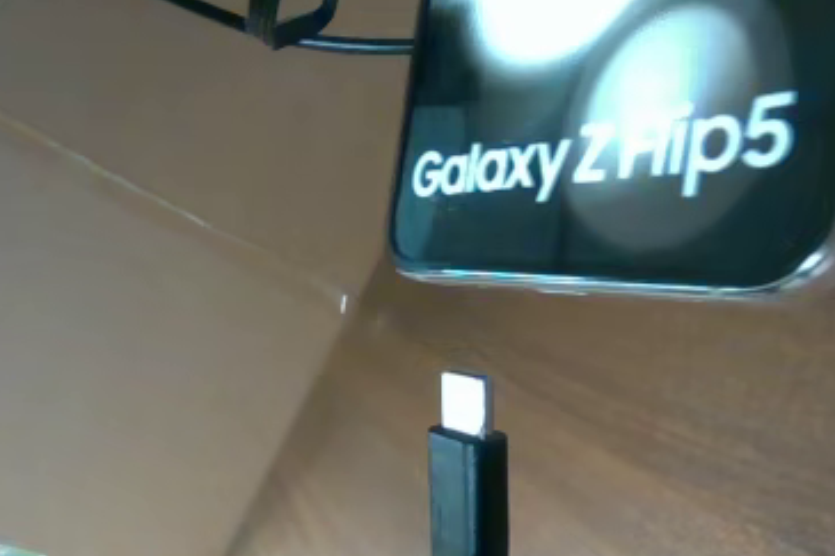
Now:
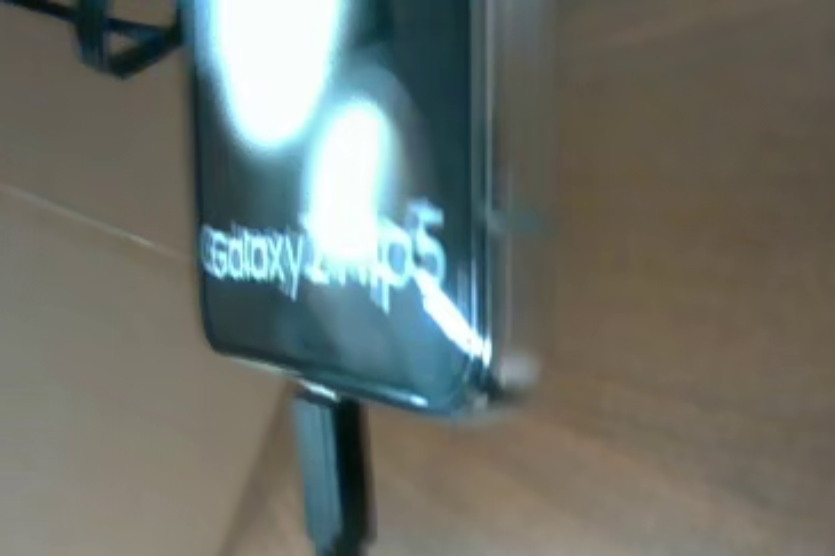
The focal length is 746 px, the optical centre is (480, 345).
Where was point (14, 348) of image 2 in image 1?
[63, 313]
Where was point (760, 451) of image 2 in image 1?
[822, 503]
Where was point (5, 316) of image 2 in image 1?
[58, 281]
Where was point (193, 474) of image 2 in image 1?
[219, 456]
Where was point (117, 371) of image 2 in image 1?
[159, 347]
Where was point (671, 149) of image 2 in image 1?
hidden
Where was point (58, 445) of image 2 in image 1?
[93, 412]
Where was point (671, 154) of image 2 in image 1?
hidden
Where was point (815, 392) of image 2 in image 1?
out of view
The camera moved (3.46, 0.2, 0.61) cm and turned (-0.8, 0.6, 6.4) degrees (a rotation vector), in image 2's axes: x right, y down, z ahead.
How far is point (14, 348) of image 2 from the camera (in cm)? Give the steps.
Same point in image 1: (63, 313)
Lens distortion: small
Without the rotation = (63, 313) rotated by (0.8, -0.6, -6.4) degrees = (51, 350)
Disparity in x = 51 - 14 = 37 px
Pixels from centre = 51 - 480 = -429 px
Depth = (focal length × move right - pixels from centre × move ahead) / disparity = (746 × 3.46 - (-429) × 0.61) / 37 = (2581.16 - (-261.69)) / 37 = 2842.85 / 37 = 76.8 cm
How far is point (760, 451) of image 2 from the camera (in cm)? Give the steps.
Same point in image 1: (822, 503)
Lens distortion: small
Without the rotation = (822, 503) rotated by (0.8, -0.6, -6.4) degrees = (827, 453)
Disparity in x = 827 - 760 = 67 px
Pixels from centre = 827 - 480 = 347 px
Depth = (focal length × move right - pixels from centre × move ahead) / disparity = (746 × 3.46 - 347 × 0.61) / 67 = (2581.16 - 211.67) / 67 = 2369.49 / 67 = 35.4 cm
